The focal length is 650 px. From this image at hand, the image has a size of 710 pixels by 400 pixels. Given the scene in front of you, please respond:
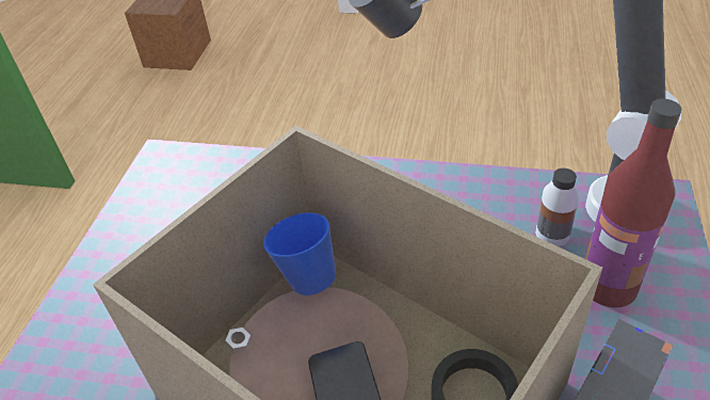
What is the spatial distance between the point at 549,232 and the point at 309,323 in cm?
36.0

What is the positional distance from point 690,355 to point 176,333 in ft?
2.05

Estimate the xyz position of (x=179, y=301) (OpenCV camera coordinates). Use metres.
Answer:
(-0.201, 0.116, 0.757)

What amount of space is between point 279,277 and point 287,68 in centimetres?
183.3

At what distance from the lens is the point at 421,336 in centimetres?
83.3

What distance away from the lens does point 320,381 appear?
2.494 ft

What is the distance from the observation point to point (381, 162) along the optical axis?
107.7cm

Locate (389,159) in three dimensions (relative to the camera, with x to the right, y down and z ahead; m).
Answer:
(0.058, -0.068, 1.081)

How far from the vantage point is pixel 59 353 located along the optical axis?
0.86 m

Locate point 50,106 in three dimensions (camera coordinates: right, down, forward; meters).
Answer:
(-1.178, -0.365, 2.542)

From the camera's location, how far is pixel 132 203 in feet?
3.44

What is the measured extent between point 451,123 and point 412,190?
1626 millimetres

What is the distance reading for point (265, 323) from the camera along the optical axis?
81.3cm

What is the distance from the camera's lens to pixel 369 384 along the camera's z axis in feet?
2.45

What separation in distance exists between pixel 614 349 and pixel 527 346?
0.11m

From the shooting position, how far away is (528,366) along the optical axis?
2.597 feet

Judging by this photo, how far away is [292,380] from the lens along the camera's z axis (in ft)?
2.55
